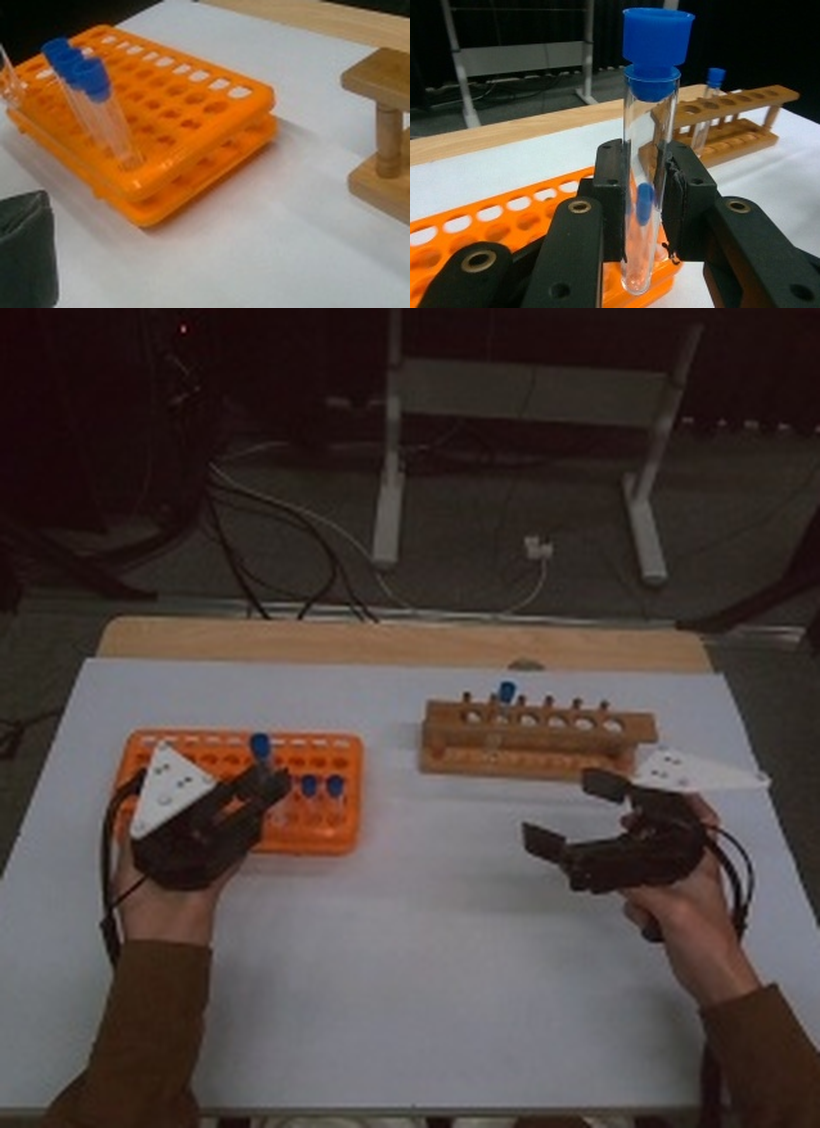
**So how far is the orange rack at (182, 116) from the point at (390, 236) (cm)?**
15.1 cm

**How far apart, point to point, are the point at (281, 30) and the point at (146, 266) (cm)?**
30.6 cm

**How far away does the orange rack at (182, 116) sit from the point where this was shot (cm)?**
32.8 cm

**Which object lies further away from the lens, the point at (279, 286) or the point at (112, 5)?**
the point at (112, 5)

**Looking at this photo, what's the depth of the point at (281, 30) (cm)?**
50.5 cm

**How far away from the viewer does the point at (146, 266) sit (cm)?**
29.7 cm

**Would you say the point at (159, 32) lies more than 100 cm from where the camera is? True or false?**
false

